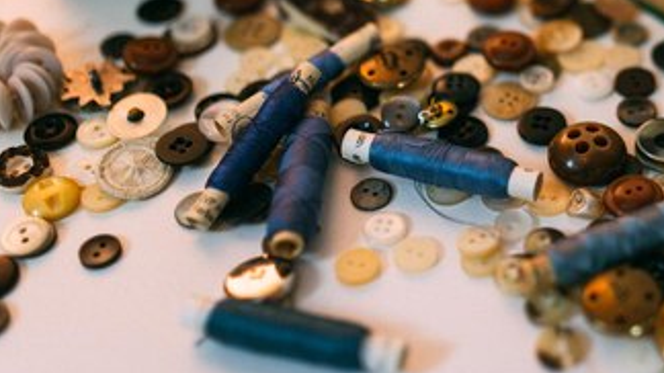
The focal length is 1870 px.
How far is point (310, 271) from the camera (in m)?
0.464
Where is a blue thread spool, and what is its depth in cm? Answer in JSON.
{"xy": [607, 244], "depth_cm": 45.2}
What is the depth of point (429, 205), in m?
0.481
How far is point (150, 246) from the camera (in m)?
0.471
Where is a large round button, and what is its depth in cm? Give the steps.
Location: (587, 154)
Edges: (548, 154), (626, 154)
Span in pixels = 626 - 548 = 78 px
Actual span ≈ 2.0 cm
Distance = focal length · actual span / span in pixels = 1870 · 2.0 / 78 = 47.9 cm
